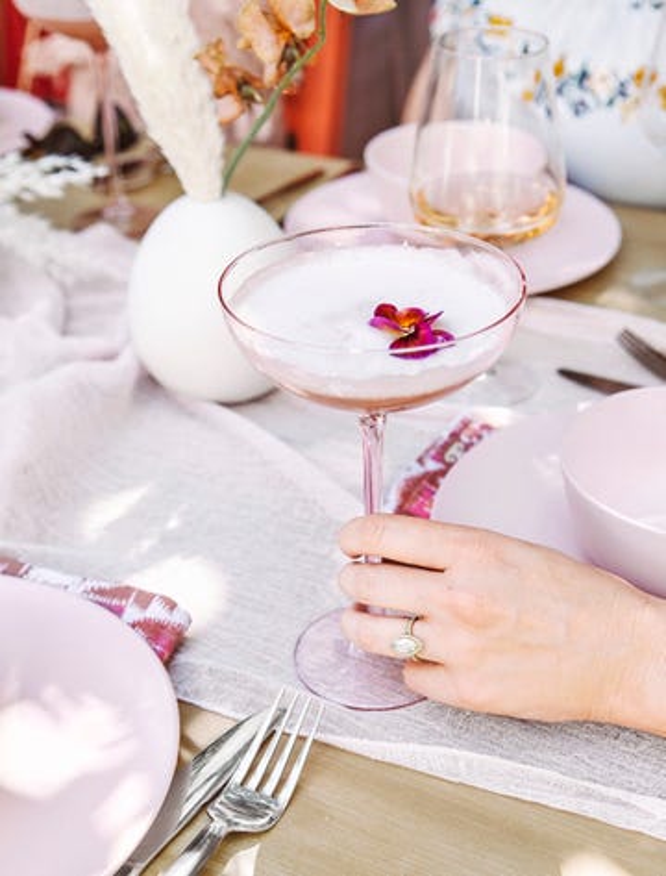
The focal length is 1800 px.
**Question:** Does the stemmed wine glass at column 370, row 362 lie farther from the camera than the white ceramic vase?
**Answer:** No

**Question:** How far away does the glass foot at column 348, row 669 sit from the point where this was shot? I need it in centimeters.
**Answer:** The glass foot at column 348, row 669 has a depth from the camera of 74.6 cm.

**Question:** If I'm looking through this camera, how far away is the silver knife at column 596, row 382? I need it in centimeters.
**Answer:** Seen from the camera, the silver knife at column 596, row 382 lies at a depth of 92.3 cm.

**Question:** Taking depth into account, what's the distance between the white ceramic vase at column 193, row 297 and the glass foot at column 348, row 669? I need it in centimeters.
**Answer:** The estimated distance from the glass foot at column 348, row 669 to the white ceramic vase at column 193, row 297 is 23.9 cm.

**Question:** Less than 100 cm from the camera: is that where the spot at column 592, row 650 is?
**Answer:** Yes

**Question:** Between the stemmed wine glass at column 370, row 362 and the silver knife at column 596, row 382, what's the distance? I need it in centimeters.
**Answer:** The segment joining the stemmed wine glass at column 370, row 362 and the silver knife at column 596, row 382 has a length of 26.4 cm.

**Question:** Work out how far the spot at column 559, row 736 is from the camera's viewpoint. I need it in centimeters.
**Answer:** The distance between the camera and the spot at column 559, row 736 comes out to 71.3 cm.

